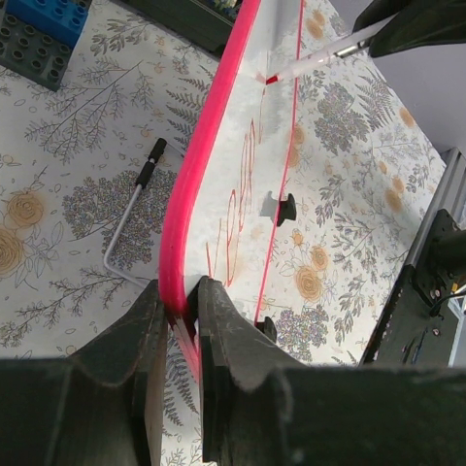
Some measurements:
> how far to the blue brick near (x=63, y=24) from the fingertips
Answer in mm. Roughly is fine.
Around 322 mm.
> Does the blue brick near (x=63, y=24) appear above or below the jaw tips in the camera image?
Above.
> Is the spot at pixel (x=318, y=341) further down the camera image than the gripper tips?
Yes.
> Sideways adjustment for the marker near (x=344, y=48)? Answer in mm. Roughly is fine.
Right 82 mm.
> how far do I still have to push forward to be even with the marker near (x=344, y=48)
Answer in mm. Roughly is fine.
Around 137 mm.
